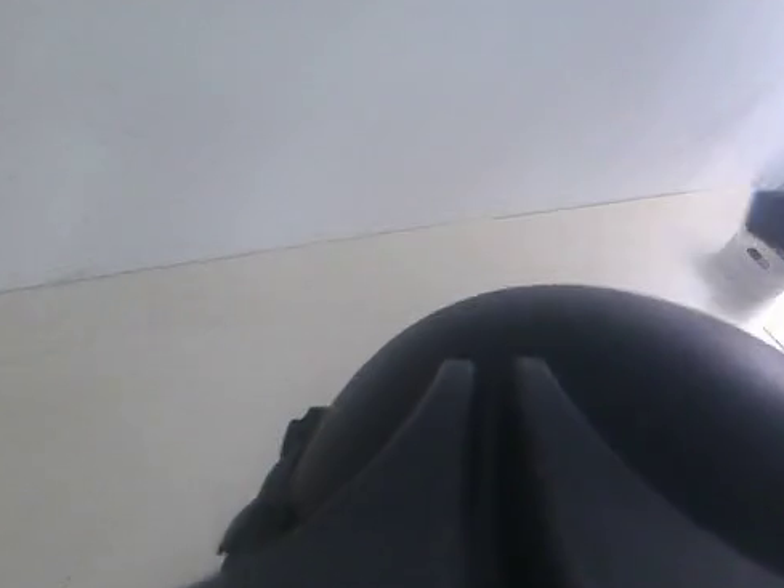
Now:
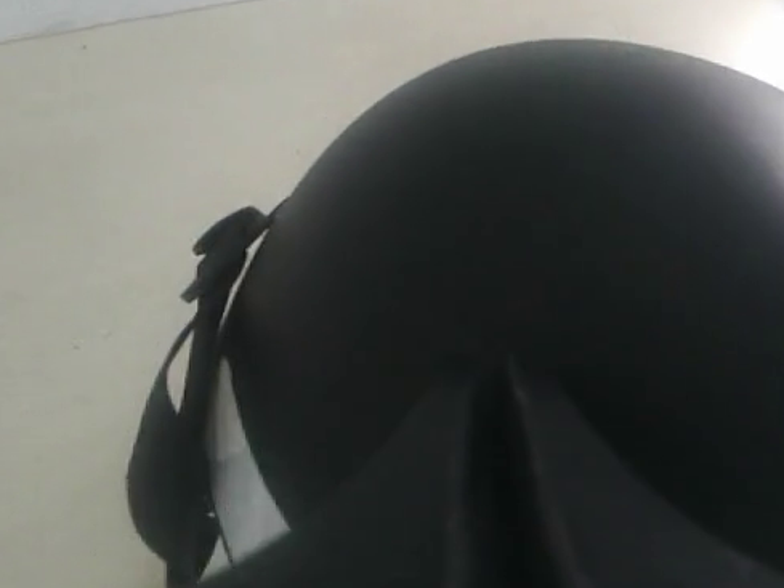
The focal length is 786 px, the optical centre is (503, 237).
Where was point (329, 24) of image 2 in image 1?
[312, 275]
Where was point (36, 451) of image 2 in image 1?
out of view
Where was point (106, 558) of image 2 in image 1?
out of view
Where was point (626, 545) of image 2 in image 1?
on the gripper
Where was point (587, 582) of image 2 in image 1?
on the gripper
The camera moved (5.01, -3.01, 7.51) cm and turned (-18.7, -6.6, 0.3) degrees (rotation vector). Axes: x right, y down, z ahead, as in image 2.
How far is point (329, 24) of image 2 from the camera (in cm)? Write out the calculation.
Match in image 1: (312, 275)
Lens distortion: small
Without the rotation = (312, 275) rotated by (18.7, 6.6, -0.3) degrees = (401, 15)
Disparity in x = 401 − 329 = 72 px
Pixels from centre = 401 − 503 = -102 px
Depth = (focal length × move right − pixels from centre × move ahead) ÷ disparity = (786 × 5.01 − (-102) × 7.51) ÷ 72 = (3937.86 − (-766.02)) ÷ 72 = 4703.88 ÷ 72 = 65.3 cm
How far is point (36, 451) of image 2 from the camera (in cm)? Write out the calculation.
Match in image 1: out of view, so can't triangulate
Estimated depth ≈ 39.1 cm
